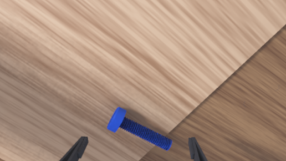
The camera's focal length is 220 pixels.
Operator: Left/right offset of the bolt seen at (137, 129) with respect to the end effector?
Robot: Left by 0.3 cm
Operator: Determine if the end effector, advanced 3 cm along its pointing direction, would still be short of the bolt seen at (137, 129).
1: Yes
2: No
Robot: 2
